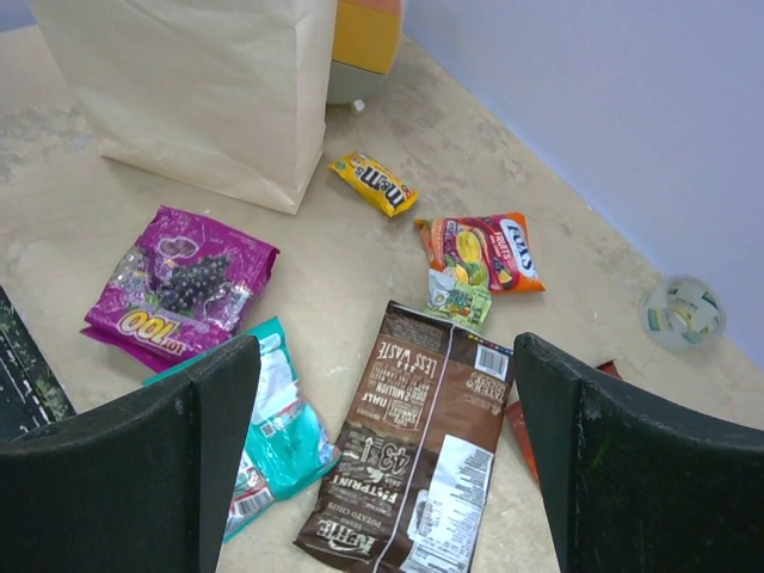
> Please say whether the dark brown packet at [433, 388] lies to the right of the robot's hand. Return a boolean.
True
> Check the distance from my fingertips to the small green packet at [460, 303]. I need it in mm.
413 mm, roughly.
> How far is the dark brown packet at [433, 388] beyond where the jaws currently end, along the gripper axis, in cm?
15.5 cm.
